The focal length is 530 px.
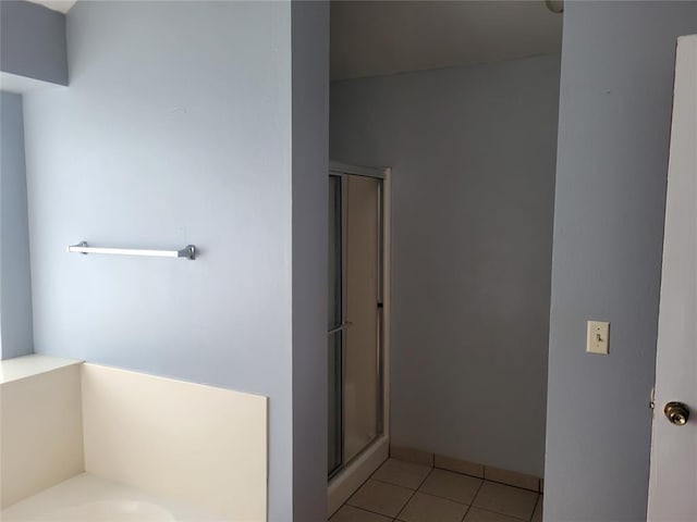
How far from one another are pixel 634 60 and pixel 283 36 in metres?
1.06

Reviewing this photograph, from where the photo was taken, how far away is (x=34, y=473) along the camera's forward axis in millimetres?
2105

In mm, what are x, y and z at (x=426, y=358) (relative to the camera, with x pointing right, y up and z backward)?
(440, -551, -3002)

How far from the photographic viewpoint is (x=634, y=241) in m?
1.53

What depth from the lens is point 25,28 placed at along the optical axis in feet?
6.68

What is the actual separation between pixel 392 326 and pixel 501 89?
141 centimetres

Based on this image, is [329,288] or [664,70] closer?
[664,70]

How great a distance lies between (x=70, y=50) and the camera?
219 cm

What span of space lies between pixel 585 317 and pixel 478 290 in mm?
1231

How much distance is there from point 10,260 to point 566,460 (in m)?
2.33

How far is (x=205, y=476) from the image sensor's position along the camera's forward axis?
1.98 metres

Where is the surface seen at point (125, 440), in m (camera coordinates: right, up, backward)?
(-0.91, -0.73, -2.17)

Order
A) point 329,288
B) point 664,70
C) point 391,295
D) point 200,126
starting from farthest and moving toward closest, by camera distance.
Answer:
point 391,295, point 329,288, point 200,126, point 664,70

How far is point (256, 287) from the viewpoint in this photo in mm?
1832

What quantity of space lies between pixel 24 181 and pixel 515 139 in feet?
7.59

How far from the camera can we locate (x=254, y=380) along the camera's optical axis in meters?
1.86

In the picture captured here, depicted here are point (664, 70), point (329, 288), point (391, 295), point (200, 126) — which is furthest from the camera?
point (391, 295)

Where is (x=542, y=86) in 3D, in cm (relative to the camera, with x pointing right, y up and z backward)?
(96, 86, -261)

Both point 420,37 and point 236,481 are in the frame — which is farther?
point 420,37

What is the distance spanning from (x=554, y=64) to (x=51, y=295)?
8.42ft

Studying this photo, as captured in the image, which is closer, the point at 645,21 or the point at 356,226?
the point at 645,21

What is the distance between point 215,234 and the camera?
190 cm

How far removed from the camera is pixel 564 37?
158 cm
